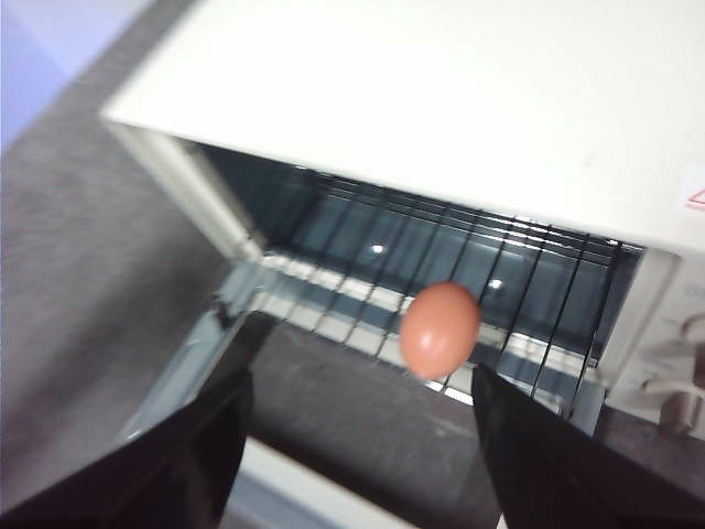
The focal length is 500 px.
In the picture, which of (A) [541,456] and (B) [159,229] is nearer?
(A) [541,456]

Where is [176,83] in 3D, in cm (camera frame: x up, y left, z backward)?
(10.1, 10.3, -27.9)

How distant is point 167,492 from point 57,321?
0.486 m

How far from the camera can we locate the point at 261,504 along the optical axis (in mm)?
353

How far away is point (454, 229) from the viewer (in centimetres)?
40.5

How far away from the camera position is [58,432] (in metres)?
0.421

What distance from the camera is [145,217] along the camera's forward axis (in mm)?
536

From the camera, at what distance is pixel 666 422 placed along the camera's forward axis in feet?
0.825

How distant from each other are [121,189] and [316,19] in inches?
15.22

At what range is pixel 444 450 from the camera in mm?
341

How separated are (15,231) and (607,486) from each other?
668mm

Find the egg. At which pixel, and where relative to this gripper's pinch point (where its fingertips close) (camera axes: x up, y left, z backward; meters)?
(440, 328), offset (-0.008, -0.044, -0.159)

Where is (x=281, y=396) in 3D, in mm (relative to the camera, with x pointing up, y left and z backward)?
(-105, 63, -391)

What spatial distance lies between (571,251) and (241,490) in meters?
0.298

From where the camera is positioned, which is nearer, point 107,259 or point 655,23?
point 655,23

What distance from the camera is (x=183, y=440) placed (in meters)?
0.086

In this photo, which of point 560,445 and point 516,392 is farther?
point 516,392

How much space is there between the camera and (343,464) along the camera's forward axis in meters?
0.353
